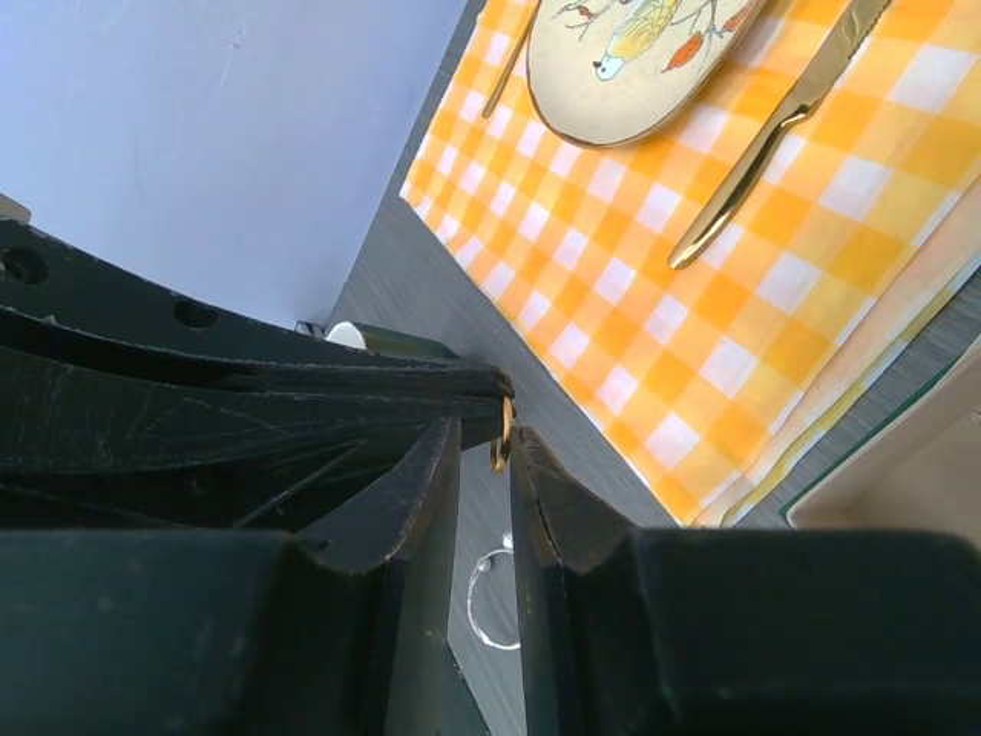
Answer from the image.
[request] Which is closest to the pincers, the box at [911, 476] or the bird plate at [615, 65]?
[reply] box
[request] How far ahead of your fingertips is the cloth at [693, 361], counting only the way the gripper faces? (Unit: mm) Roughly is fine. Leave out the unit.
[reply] 138
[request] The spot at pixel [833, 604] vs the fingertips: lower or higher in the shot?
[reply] Lower
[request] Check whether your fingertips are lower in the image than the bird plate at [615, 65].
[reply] Yes
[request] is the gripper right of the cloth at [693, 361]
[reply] No
